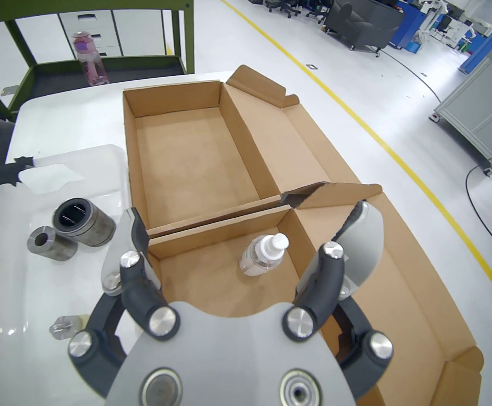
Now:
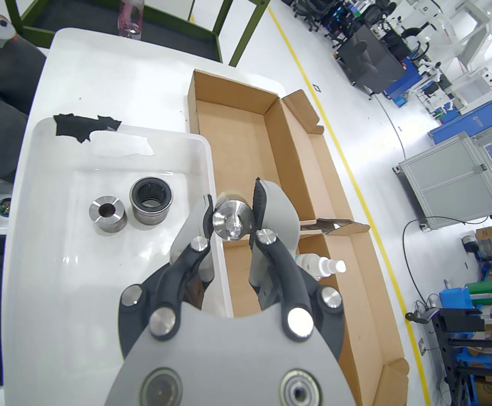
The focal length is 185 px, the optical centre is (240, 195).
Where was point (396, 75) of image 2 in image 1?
[395, 22]
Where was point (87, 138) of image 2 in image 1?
[17, 181]
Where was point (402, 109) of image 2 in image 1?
[419, 54]
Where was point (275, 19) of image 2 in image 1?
[250, 21]
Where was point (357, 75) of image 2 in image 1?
[354, 38]
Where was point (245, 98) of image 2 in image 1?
[188, 96]
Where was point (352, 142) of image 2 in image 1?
[369, 106]
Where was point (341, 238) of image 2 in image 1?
[340, 209]
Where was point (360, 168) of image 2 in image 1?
[389, 130]
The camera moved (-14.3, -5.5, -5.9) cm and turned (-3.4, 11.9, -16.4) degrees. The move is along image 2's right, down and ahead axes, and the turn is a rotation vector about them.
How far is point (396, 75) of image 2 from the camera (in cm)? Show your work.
Match in image 1: (395, 22)
Lens distortion: too large to triangulate
Depth ≈ 295.9 cm
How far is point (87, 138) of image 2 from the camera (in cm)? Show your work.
Match in image 1: (17, 181)
Lens distortion: too large to triangulate
Depth ≈ 22.3 cm
